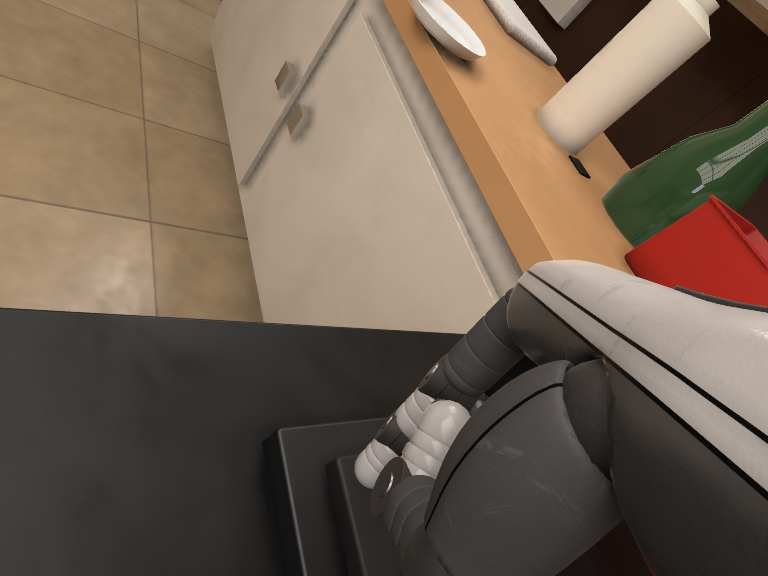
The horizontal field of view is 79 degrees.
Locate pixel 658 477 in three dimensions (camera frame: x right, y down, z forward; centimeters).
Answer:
(3.6, 2.5, 6.0)

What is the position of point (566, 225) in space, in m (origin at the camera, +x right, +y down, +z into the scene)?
(0.286, -0.098, 0.730)

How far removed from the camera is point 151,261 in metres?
1.29

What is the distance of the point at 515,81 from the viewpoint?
109.5cm

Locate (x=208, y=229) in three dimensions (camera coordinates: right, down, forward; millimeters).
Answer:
(-557, -186, 1477)

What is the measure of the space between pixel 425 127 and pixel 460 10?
1.588ft

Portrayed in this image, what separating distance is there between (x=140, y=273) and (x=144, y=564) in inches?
48.61

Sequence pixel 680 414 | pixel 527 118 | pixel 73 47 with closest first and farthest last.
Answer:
pixel 680 414 → pixel 527 118 → pixel 73 47

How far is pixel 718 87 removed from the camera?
1604mm

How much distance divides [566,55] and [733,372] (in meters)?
2.39

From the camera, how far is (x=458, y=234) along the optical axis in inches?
30.59

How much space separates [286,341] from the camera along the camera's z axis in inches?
10.14

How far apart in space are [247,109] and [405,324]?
41.97 inches

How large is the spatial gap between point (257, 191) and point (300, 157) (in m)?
0.25

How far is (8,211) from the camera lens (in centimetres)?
113.4

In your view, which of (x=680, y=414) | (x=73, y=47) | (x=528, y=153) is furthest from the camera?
(x=73, y=47)

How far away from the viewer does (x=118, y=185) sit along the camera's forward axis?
1365 mm

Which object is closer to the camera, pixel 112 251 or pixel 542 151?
pixel 542 151

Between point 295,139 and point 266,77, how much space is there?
13.36 inches

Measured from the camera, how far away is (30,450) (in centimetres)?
16.5

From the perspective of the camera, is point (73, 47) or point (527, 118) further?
point (73, 47)

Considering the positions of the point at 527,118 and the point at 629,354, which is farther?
the point at 527,118

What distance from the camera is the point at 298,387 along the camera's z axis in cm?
24.6
